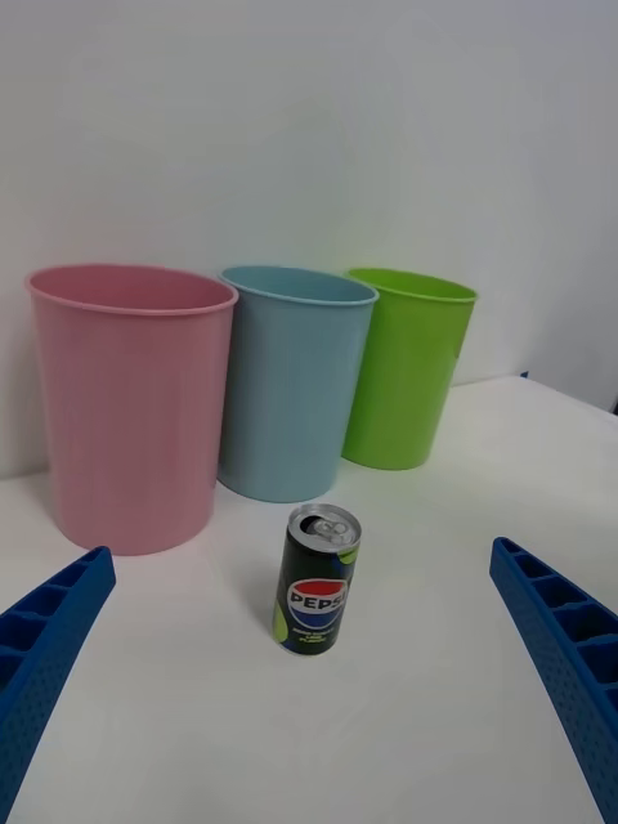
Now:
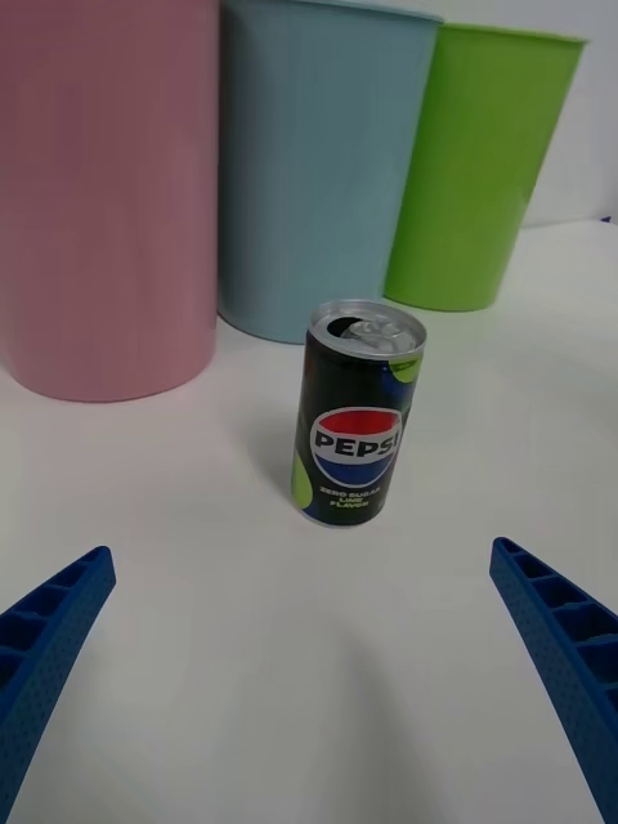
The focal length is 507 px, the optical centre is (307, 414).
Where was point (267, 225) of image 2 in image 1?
[256, 422]
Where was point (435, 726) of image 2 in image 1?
[365, 796]
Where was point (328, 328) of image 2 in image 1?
[300, 526]
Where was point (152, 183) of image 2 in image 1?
[185, 416]
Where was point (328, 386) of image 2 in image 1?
[300, 565]
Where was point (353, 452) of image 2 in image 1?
[315, 606]
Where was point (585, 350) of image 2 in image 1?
[493, 504]
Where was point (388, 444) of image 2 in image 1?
[338, 600]
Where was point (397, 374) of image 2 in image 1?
[342, 559]
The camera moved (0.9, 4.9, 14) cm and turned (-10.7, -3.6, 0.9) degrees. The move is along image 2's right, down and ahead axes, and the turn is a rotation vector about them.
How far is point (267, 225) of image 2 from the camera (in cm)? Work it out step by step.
Same point in image 1: (256, 422)
Lens distortion: small
Corrected for the turn = (256, 422) rotated by (10.7, 3.6, -0.9) degrees = (287, 327)
Shift in y = 327 - 225 = 102 px
Pixels from centre = 327 - 414 = -87 px
Depth = (focal length * move down - pixels from centre * move ahead) / shift = (507 * 4.9 - (-87) * 14) / 102 = (2484.3 - (-1218)) / 102 = 3702.3 / 102 = 36.3 cm
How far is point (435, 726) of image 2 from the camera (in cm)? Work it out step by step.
Same point in image 1: (365, 796)
Lens distortion: small
Corrected for the turn = (365, 796) rotated by (10.7, 3.6, -0.9) degrees = (394, 666)
Shift in y = 666 - 726 = -60 px
Pixels from centre = 666 - 414 = 252 px
Depth = (focal length * move down - pixels from centre * move ahead) / shift = (507 * 4.9 - 252 * 14) / (-60) = (2484.3 - 3528) / (-60) = -1043.7 / (-60) = 17.4 cm
